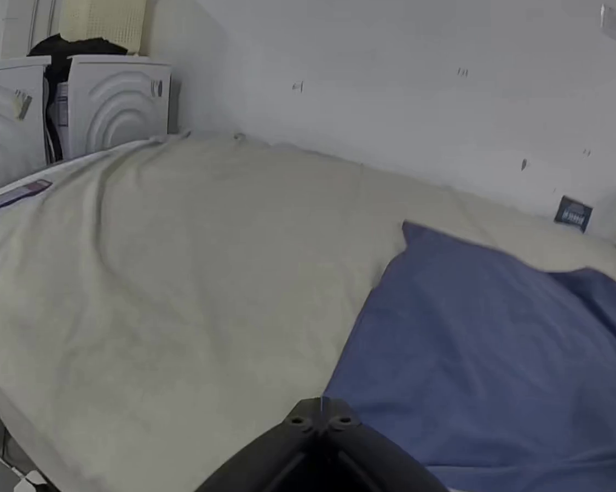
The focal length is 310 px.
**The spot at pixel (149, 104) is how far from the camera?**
approximately 117.7 cm

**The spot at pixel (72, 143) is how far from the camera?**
approximately 86.9 cm

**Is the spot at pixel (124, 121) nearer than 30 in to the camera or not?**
no

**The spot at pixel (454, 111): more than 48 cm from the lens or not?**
yes

